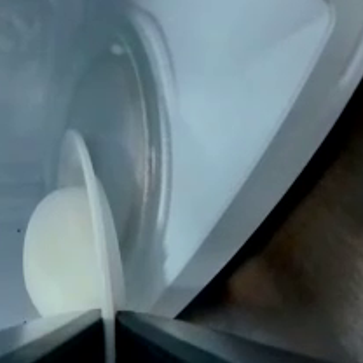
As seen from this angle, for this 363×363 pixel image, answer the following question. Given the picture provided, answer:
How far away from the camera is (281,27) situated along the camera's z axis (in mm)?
65

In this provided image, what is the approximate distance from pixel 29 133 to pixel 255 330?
32.8cm

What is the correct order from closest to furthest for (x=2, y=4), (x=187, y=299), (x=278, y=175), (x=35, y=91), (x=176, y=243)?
(x=278, y=175) < (x=176, y=243) < (x=187, y=299) < (x=2, y=4) < (x=35, y=91)

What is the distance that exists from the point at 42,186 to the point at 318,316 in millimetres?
361

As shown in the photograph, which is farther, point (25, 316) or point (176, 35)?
point (25, 316)

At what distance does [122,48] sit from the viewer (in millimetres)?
150

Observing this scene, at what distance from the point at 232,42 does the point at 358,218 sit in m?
0.077

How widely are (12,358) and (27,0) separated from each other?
30.2 cm

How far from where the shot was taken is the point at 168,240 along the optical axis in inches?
4.46

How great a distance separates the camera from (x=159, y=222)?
4.64 inches

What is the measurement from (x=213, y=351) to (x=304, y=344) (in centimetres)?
6.4

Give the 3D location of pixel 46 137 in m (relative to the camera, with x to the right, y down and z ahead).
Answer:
(-0.177, -0.061, 0.317)

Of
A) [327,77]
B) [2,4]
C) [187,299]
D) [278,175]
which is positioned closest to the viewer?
[327,77]

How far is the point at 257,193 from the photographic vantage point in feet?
0.296

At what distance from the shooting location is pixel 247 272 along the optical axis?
137 millimetres

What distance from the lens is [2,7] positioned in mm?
201

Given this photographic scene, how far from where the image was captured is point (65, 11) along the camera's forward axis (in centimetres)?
23.0

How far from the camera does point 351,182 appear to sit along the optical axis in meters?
0.098

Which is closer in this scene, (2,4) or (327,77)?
(327,77)

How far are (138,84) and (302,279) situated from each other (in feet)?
0.401

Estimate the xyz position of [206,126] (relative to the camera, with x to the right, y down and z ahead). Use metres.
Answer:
(0.009, -0.020, 0.096)

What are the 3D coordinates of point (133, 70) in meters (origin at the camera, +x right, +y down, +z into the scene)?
(-0.025, -0.061, 0.138)

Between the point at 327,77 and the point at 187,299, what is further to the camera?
the point at 187,299
